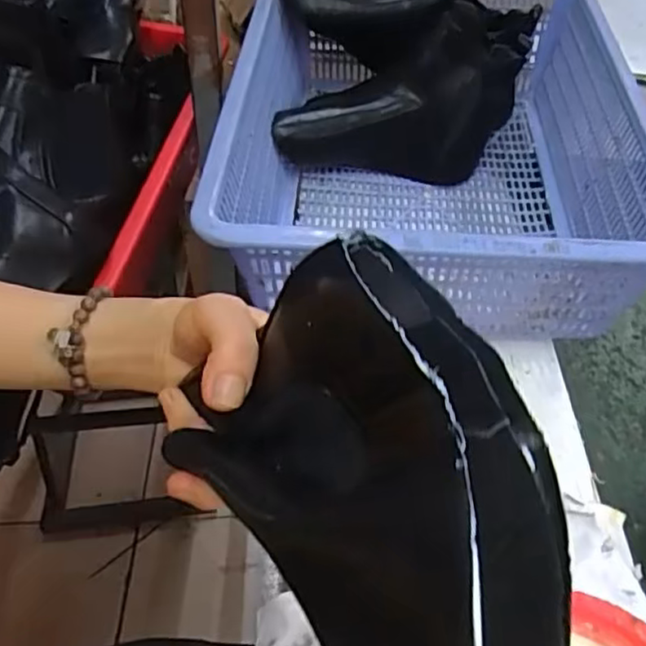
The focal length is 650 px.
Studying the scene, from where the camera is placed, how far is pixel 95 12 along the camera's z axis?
71.5 cm

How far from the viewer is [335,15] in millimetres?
703

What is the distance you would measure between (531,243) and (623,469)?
0.25 meters

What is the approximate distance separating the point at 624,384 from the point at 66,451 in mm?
1009

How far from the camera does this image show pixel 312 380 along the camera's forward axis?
28.4 cm

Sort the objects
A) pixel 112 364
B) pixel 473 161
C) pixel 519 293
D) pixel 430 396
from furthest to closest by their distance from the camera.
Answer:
1. pixel 473 161
2. pixel 519 293
3. pixel 112 364
4. pixel 430 396

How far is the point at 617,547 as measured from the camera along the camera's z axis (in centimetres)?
45.5

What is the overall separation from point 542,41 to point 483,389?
2.161 ft

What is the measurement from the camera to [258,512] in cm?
25.7

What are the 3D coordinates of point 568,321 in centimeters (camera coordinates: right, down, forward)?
(21.2, -0.1, 53.5)

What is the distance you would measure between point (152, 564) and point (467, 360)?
109.5cm

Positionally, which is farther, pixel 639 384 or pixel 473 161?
pixel 473 161

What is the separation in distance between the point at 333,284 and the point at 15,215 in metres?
0.34

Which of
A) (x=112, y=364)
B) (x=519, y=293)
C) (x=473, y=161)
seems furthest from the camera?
(x=473, y=161)

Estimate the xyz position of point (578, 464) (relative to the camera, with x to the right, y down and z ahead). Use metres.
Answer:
(0.203, 0.111, 0.499)

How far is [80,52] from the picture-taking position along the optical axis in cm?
69.9

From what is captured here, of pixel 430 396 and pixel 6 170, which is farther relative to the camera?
pixel 6 170

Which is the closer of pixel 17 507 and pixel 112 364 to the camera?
pixel 112 364

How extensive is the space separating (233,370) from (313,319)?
0.147ft

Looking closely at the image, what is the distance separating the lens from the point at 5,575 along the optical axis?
1200 millimetres

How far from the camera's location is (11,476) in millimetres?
1249

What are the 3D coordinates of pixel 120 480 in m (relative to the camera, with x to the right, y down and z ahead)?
(-0.365, 0.287, 1.271)

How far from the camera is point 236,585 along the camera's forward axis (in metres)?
1.21
